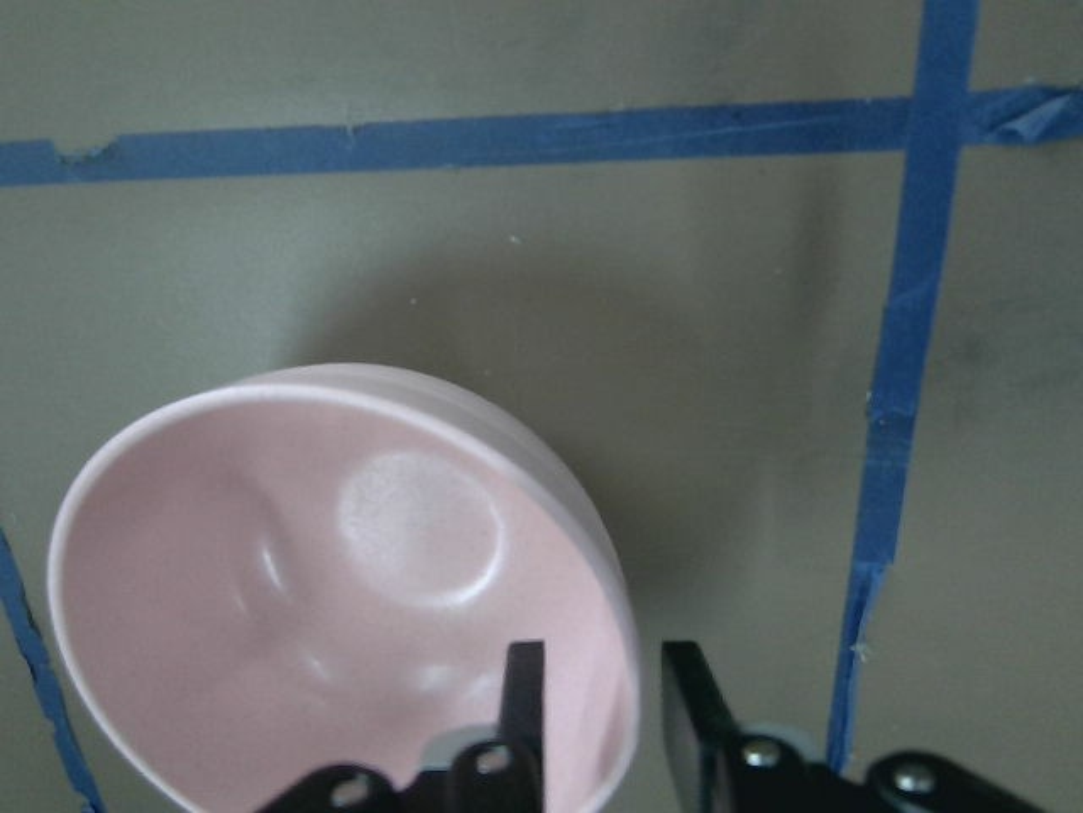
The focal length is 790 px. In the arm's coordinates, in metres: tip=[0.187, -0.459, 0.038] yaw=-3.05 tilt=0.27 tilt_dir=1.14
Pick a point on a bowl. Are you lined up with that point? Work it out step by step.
Bowl: at (305, 593)
Going straight down, the gripper lands at: (603, 692)
Gap right in the image ≈ -0.080 m
Gap up in the image ≈ -0.003 m
Image right, in the arm's axes = (cos(yaw), sin(yaw)) = (cos(-3.05), sin(-3.05)) = (-0.996, -0.091)
Image up, in the arm's axes = (-sin(yaw), cos(yaw)) = (0.091, -0.996)
Move = gap right × image right + gap up × image up = -0.080 × (-0.996, -0.091) + (-0.003) × (0.091, -0.996) = (0.079, 0.010) m
Goal = tip + move = (0.187, -0.459) + (0.079, 0.010) = (0.266, -0.449) m
Length of the move = √(0.079² + 0.010²) = 0.080 m
Lined up (within 0.02 m)? 0.080 ≥ 0.02, so no
